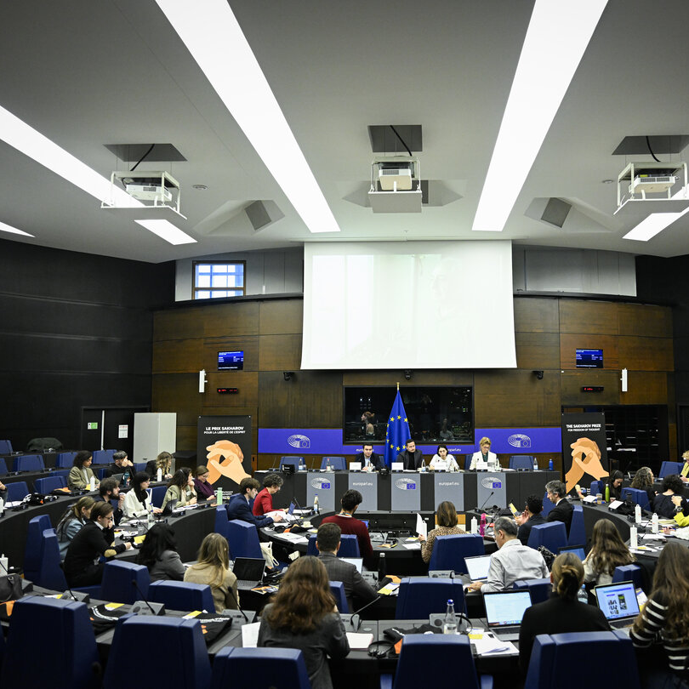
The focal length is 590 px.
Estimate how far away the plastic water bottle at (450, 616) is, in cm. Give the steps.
Opposite edges: (450, 599), (450, 634)
Real size ≈ 20.2 cm
Size in pixels = 634 − 599 = 35 px
Depth = focal length × real size / size in pixels = 590 × 20.2 / 35 = 340.5 cm
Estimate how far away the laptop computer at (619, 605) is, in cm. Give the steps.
Opposite edges: (612, 584), (620, 628)
Real size ≈ 27.7 cm
Size in pixels = √((620 − 612)² + (628 − 584)²) = 45 px
Depth = focal length × real size / size in pixels = 590 × 27.7 / 45 = 363.2 cm
